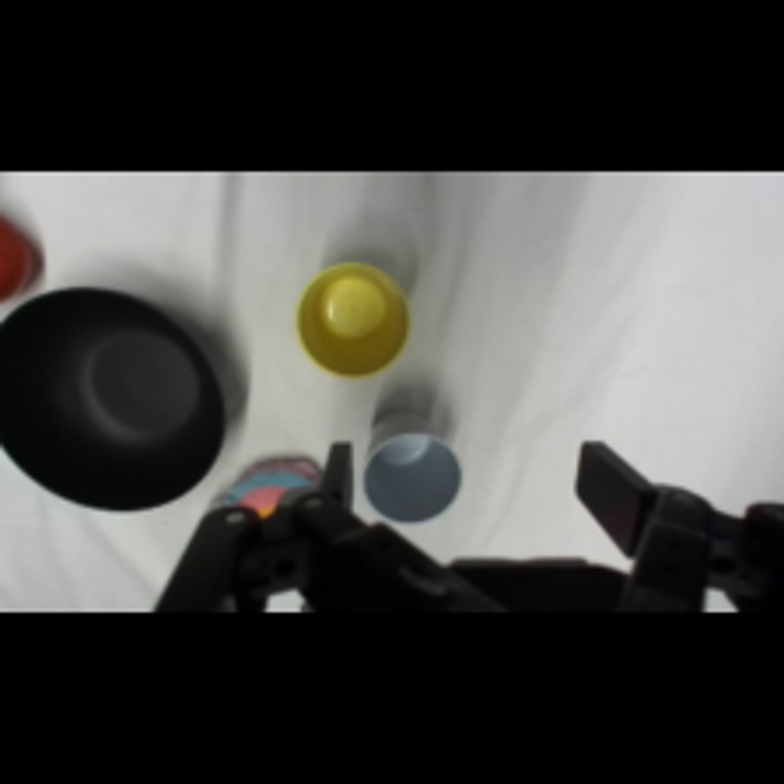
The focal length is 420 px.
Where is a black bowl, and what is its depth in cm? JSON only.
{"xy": [106, 404], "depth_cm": 36.8}
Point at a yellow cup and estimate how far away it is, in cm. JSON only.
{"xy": [355, 320], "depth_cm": 36.3}
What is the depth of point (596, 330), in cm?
38.6
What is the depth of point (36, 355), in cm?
32.6
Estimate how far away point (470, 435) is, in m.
0.41
